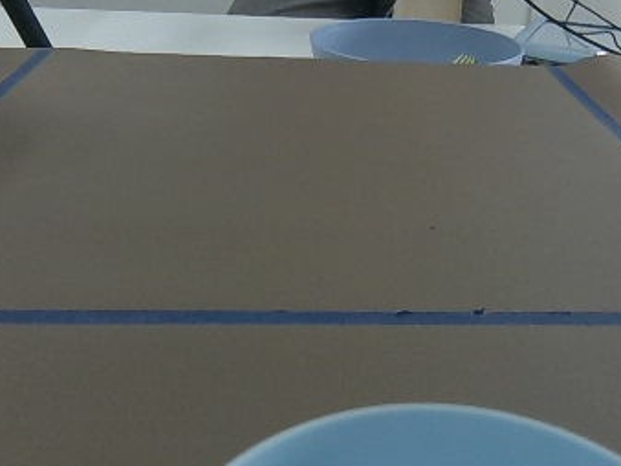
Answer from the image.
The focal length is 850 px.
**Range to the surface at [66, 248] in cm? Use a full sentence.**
The depth of the surface at [66, 248] is 37.5 cm.

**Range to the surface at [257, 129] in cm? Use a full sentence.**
The depth of the surface at [257, 129] is 52.1 cm.

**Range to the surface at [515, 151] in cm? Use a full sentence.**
The depth of the surface at [515, 151] is 49.9 cm.

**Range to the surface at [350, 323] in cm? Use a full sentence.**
The depth of the surface at [350, 323] is 32.3 cm.

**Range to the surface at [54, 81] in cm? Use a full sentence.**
The depth of the surface at [54, 81] is 60.1 cm.

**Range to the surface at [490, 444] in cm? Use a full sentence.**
The depth of the surface at [490, 444] is 15.0 cm.

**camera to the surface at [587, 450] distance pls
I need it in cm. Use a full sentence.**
From where the picture was taken, the surface at [587, 450] is about 14.5 cm away.

